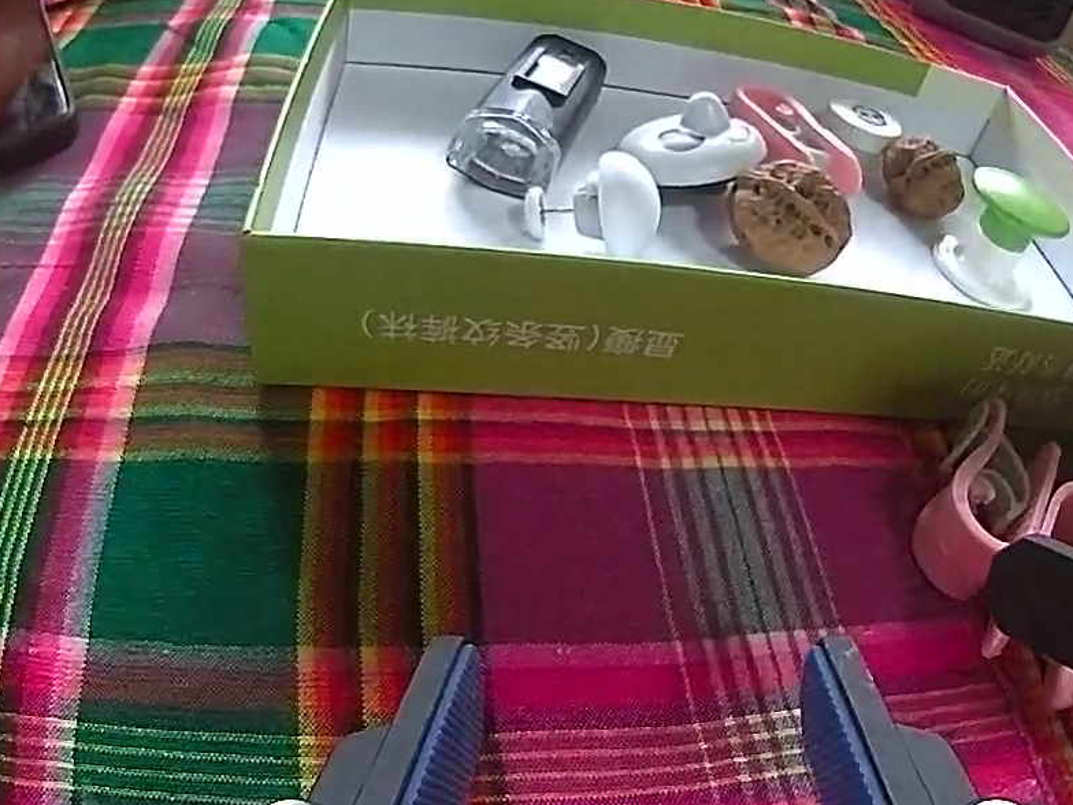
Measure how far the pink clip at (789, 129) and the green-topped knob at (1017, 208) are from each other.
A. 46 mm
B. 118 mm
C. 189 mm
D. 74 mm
D.
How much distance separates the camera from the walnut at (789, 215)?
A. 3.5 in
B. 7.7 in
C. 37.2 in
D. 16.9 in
B.
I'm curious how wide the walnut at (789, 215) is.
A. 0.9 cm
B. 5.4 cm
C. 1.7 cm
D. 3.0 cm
D.
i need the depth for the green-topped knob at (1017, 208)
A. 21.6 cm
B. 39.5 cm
A.
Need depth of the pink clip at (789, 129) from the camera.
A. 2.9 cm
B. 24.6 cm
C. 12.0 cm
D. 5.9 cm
B.
